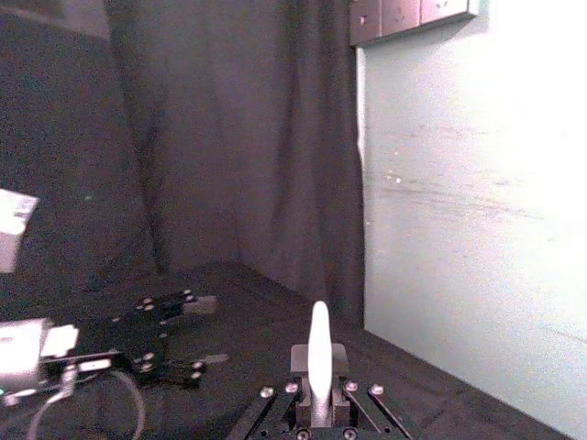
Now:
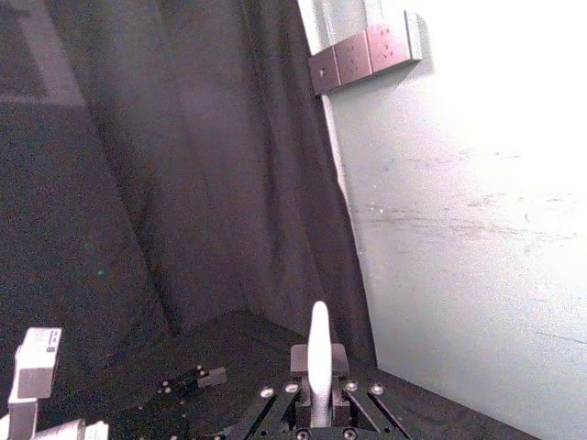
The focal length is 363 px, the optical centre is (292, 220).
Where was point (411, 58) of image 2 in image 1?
[467, 11]
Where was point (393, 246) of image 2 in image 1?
[404, 219]
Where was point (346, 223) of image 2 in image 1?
[358, 188]
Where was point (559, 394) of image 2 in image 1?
[552, 393]
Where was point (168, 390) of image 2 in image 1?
[149, 307]
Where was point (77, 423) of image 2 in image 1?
[42, 321]
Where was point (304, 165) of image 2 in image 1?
[326, 119]
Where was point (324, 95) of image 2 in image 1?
[360, 48]
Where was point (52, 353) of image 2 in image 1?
[20, 218]
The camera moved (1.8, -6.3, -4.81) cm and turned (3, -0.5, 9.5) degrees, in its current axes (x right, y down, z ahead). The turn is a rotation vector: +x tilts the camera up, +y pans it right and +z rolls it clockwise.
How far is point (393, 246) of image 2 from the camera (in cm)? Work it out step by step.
Match in image 1: (404, 219)
Lens distortion: small
Corrected for the turn = (404, 219) rotated by (-3, 0.5, -9.5) degrees = (407, 219)
Disparity in y = 219 - 246 = -27 px
Pixels from centre = 219 - 220 = -1 px
Depth = (focal length * move down - pixels from centre * move ahead) / disparity = (363 * (-6.3) - (-1) * (-4.81)) / (-27) = (-2286.9 - 4.81) / (-27) = -2291.71 / (-27) = 84.9 cm
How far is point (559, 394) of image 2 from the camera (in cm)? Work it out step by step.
Match in image 1: (552, 393)
Lens distortion: small
Corrected for the turn = (552, 393) rotated by (-3, 0.5, -9.5) degrees = (591, 371)
Disparity in x = 591 - 559 = 32 px
Pixels from centre = 591 - 292 = 299 px
Depth = (focal length * move right - pixels from centre * move ahead) / disparity = (363 * 1.8 - 299 * (-4.81)) / 32 = (653.4 - (-1438.19)) / 32 = 2091.59 / 32 = 65.4 cm
